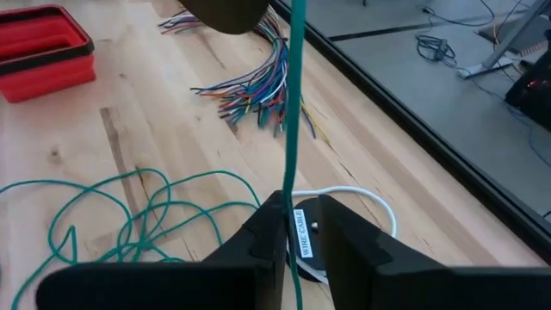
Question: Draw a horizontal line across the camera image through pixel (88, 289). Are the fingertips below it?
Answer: No.

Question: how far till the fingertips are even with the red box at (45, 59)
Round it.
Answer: Around 22 cm to go.

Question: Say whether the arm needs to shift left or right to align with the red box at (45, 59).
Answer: Left, that's it.

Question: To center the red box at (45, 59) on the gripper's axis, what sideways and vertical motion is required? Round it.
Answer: The gripper should go 27 cm left and 5 cm up.

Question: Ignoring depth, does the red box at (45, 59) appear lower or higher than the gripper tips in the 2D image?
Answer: In the 2D image, the red box at (45, 59) appears higher than the gripper tips.

